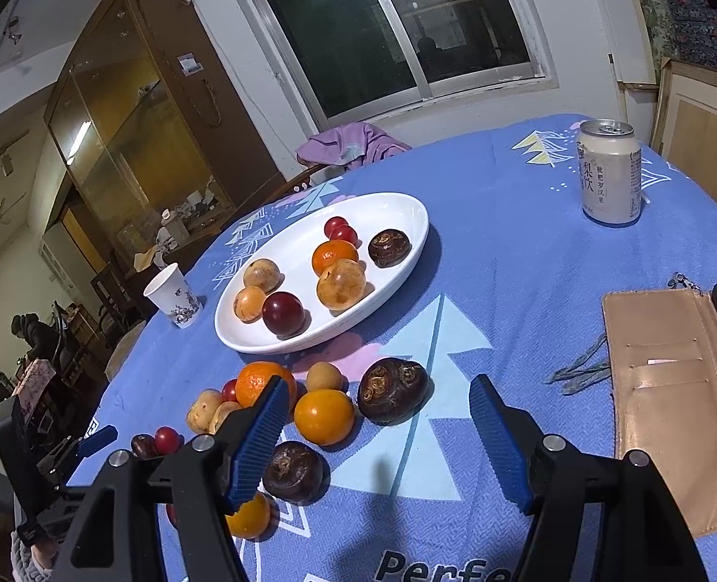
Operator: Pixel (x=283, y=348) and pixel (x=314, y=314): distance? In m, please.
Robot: 0.07m
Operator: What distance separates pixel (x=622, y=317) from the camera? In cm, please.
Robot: 15cm
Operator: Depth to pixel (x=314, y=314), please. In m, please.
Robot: 0.30m
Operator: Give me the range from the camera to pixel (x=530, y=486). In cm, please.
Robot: 6cm
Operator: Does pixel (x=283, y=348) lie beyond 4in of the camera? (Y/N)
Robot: Y
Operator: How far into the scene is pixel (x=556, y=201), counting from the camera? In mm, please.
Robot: 283mm
